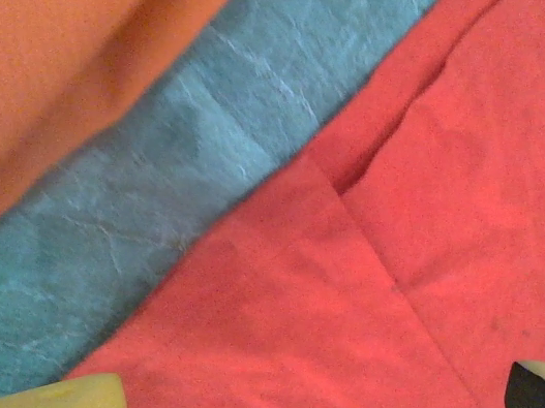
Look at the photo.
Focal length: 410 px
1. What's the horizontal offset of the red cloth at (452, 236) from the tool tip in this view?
Right by 5.9 centimetres
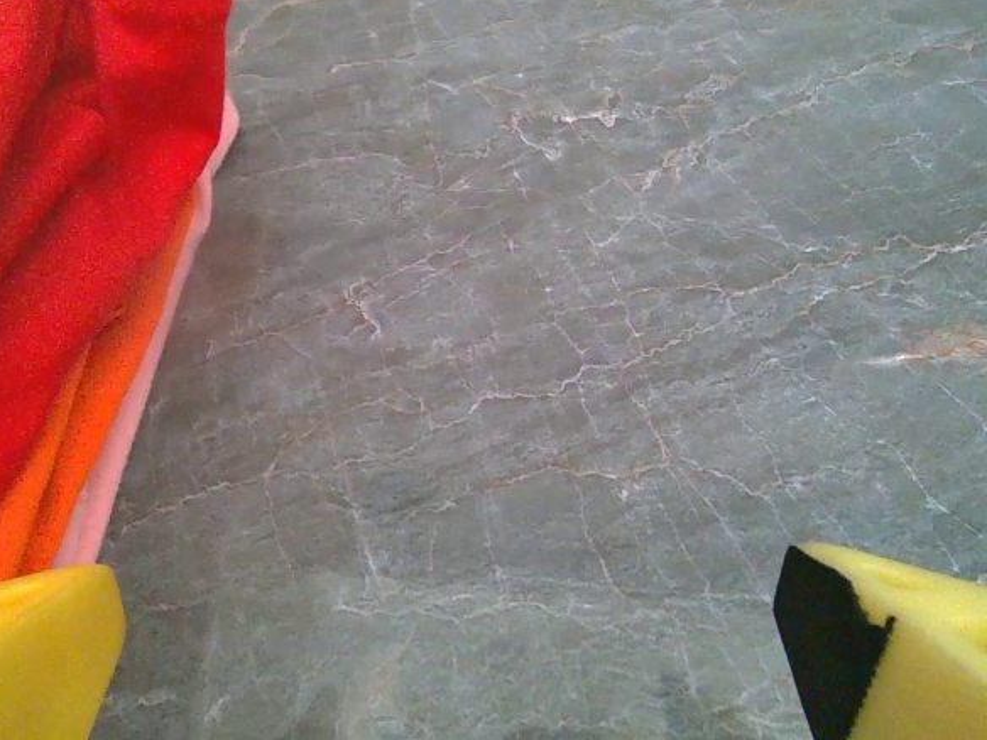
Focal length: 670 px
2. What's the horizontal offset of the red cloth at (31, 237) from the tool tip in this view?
Left by 9.0 centimetres
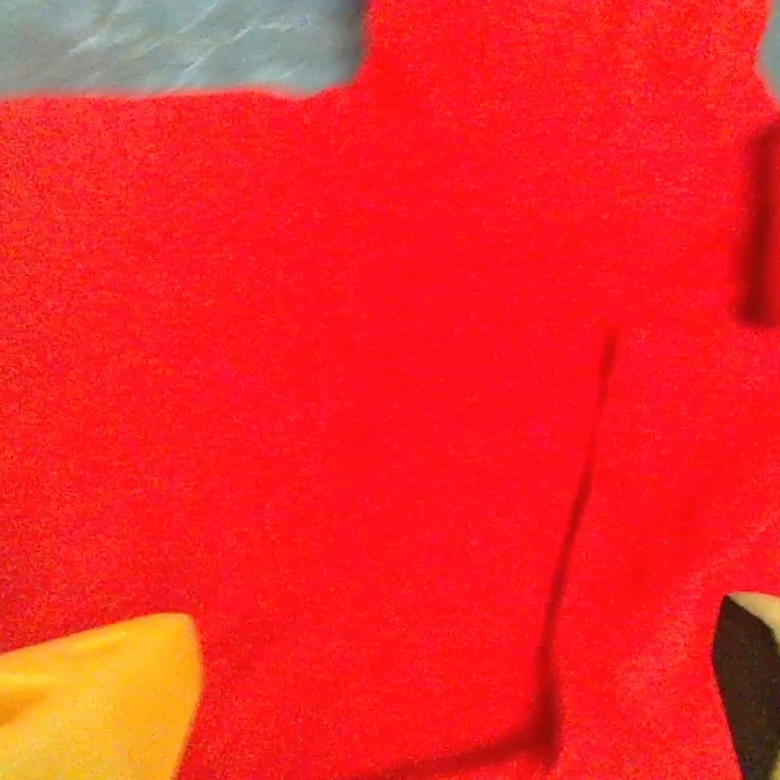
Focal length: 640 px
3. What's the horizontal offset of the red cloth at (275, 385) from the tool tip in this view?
Left by 5.1 centimetres
